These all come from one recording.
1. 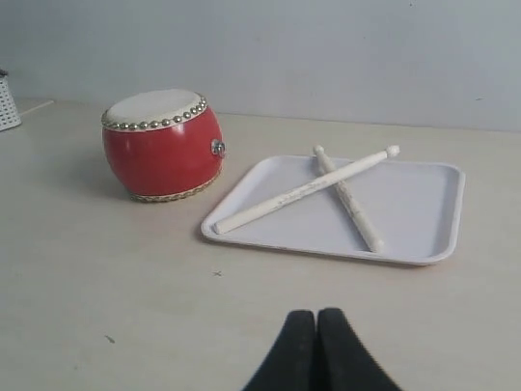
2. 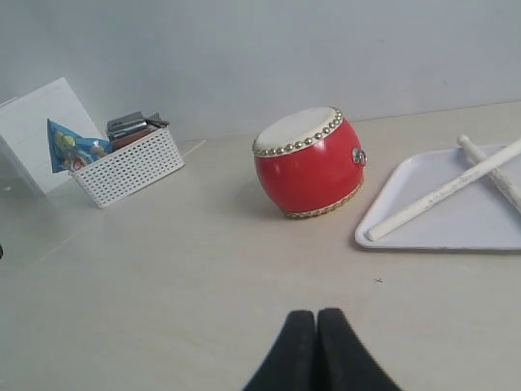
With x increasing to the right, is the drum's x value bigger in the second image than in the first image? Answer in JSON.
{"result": "yes"}
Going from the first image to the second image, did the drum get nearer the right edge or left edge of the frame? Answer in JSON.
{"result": "right edge"}
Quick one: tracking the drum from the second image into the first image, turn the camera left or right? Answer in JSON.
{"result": "left"}
